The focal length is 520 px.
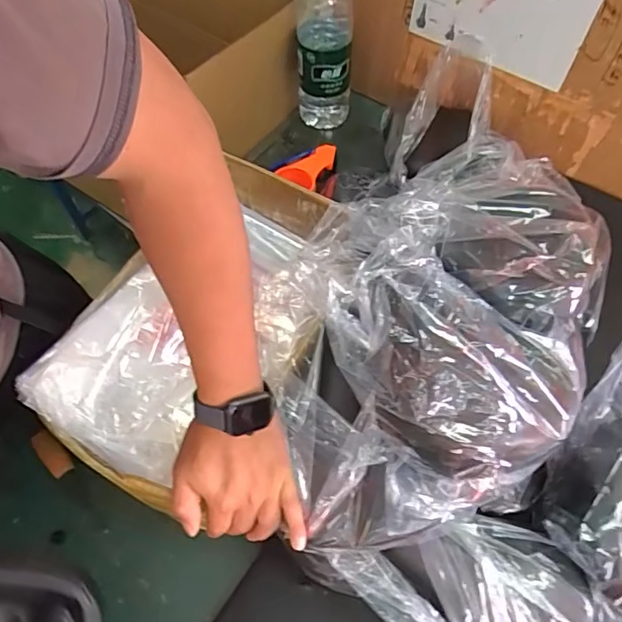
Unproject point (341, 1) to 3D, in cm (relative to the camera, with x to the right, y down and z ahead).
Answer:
(4.9, -50.1, 84.7)

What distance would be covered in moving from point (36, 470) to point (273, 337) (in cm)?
36.5

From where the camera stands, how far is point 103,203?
4.225 feet

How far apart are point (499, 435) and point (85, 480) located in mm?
550

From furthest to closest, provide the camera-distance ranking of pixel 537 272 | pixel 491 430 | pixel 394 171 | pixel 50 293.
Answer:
pixel 394 171
pixel 50 293
pixel 537 272
pixel 491 430

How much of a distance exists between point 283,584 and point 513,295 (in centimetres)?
43.6

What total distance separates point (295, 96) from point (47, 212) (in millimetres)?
1123

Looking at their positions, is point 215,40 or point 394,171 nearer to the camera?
point 394,171

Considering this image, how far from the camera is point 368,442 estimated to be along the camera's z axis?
1.616 ft

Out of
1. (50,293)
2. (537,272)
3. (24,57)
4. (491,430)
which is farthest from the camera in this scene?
(50,293)

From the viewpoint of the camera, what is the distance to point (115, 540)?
0.670 meters

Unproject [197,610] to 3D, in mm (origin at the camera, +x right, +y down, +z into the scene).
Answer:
(-137, 363, 635)

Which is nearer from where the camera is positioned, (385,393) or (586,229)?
(385,393)

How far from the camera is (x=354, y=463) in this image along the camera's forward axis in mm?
497

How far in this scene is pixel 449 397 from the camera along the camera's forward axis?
1.336 feet

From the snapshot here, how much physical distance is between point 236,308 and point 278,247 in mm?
367

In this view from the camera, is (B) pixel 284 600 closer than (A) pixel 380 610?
No

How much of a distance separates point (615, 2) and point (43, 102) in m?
0.765

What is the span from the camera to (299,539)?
502 mm

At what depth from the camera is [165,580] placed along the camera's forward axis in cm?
65.0

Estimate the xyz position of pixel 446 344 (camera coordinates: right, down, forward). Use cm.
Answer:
(10.6, 2.6, 40.9)

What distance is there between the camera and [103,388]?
684 mm

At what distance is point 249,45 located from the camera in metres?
1.039
